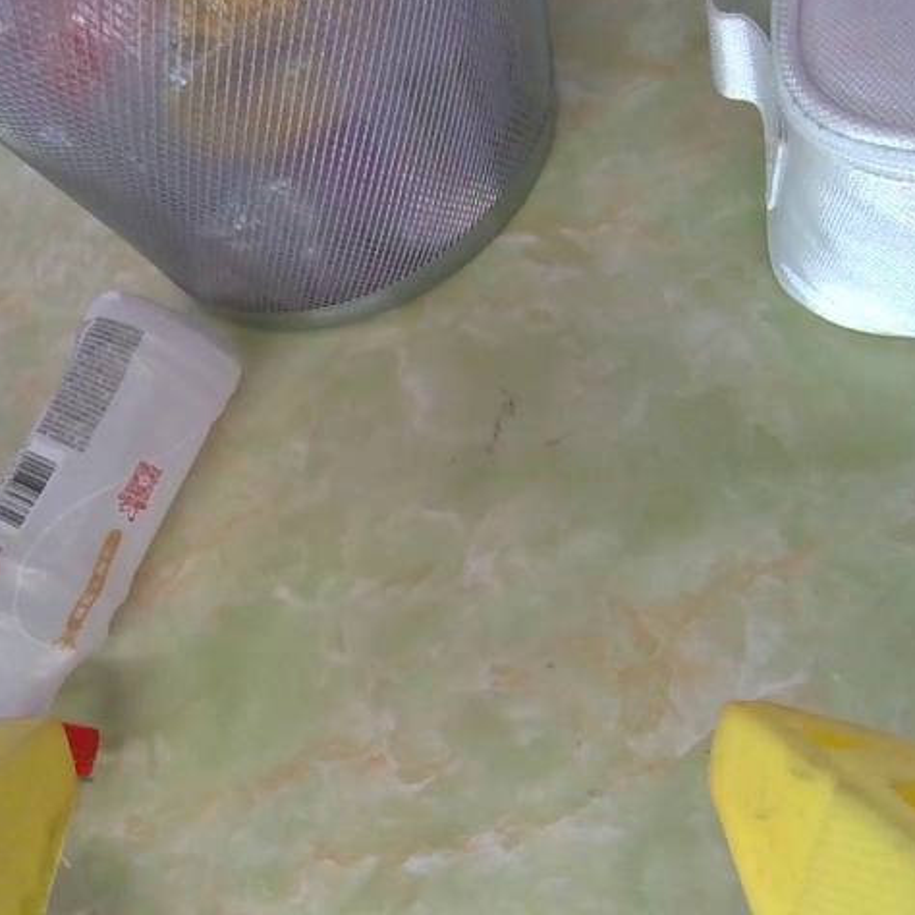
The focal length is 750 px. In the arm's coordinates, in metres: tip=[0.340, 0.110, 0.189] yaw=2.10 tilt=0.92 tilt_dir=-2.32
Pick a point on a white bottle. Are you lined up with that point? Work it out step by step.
White bottle: at (72, 518)
Where the gripper would land, going straight down: (584, 773)
Gap right in the picture ≈ -0.167 m
Gap up in the picture ≈ 0.091 m
Picture right, in the arm's axes = (cos(yaw), sin(yaw)) = (cos(2.10), sin(2.10)) = (-0.505, 0.863)
Picture up, in the arm's axes = (-sin(yaw), cos(yaw)) = (-0.863, -0.505)
Move = gap right · picture right + gap up · picture up = -0.167 · (-0.505, 0.863) + 0.091 · (-0.863, -0.505) = (0.006, -0.190) m
Target = tip + move = (0.340, 0.110) + (0.006, -0.190) = (0.346, -0.080) m
Distance to move = √(0.006² + (-0.190)²) = 0.190 m
Lined up (within 0.02 m)? 0.190 ≥ 0.02, so no
